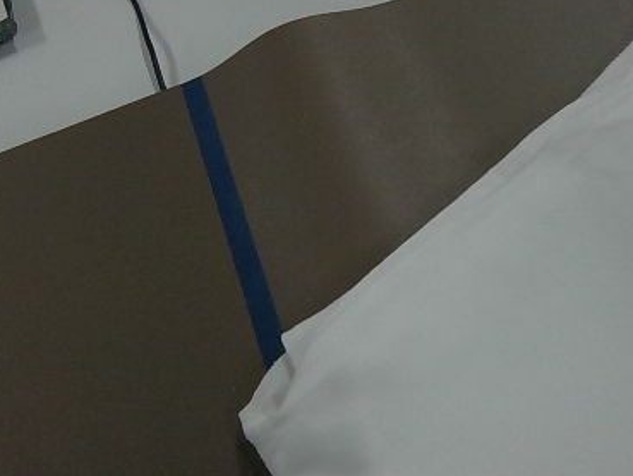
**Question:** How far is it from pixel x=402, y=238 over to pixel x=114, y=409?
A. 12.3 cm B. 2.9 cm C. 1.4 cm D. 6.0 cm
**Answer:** A

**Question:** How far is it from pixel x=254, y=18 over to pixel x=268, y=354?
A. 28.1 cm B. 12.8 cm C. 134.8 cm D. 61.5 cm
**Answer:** A

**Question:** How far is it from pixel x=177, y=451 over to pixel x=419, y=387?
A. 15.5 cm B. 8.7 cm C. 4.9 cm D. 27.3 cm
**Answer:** B

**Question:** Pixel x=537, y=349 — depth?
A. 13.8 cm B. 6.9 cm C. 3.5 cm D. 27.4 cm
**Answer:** D

